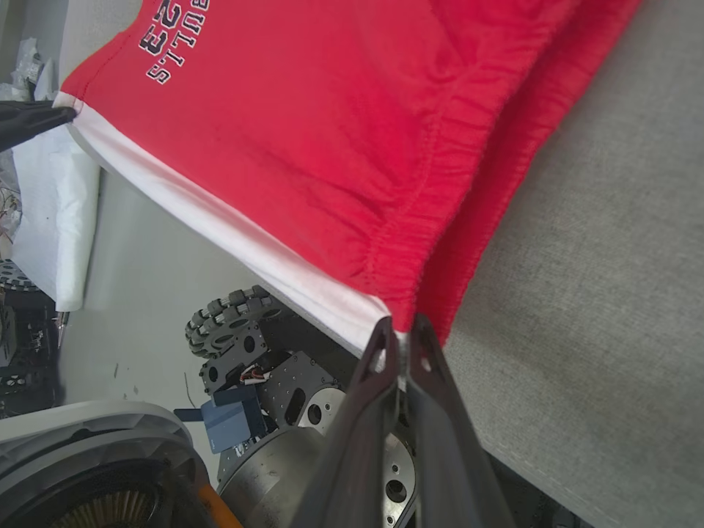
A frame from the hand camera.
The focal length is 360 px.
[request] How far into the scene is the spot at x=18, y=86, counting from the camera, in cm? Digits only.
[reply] 152.6
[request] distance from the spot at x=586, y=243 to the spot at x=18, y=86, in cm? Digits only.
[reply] 206.2
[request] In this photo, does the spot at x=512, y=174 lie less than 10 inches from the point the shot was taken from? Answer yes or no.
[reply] Yes.
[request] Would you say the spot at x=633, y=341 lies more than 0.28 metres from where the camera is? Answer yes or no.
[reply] No.
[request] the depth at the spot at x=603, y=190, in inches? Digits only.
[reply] 4.8
